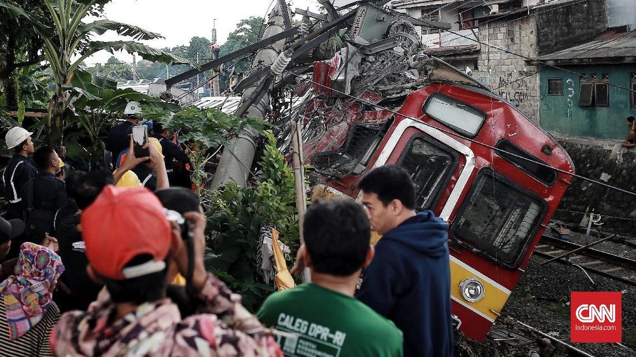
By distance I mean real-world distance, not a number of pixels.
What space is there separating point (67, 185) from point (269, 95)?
241 inches

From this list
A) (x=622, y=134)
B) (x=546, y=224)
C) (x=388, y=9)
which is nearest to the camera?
(x=546, y=224)

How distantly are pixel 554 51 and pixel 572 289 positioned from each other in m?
14.0

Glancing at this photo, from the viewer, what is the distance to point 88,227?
170cm

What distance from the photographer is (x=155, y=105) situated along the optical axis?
6969mm

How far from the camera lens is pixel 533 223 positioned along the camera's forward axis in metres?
5.86

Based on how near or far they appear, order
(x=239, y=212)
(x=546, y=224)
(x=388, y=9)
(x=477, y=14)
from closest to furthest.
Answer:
(x=239, y=212)
(x=546, y=224)
(x=388, y=9)
(x=477, y=14)

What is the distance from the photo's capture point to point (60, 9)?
7.34 m

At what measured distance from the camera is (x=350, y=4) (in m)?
10.2

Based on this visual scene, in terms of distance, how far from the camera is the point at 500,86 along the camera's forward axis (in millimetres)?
21031

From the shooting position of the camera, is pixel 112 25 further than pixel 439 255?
Yes

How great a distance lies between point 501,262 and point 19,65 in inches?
270

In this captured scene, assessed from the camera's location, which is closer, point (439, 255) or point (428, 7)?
point (439, 255)

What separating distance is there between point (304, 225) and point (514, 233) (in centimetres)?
415

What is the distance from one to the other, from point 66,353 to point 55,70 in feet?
21.3

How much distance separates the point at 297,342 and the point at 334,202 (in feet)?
1.64

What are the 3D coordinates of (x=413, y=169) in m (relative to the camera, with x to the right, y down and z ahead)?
(0.94, -0.09, 6.10)

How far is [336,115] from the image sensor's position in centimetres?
732

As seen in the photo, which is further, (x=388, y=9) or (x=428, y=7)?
(x=428, y=7)

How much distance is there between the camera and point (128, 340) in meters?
1.64

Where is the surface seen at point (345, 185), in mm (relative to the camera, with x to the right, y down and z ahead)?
(276, 73, 6211)

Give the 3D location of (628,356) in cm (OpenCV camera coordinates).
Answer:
(364, 208, 729)

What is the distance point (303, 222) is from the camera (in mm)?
2215
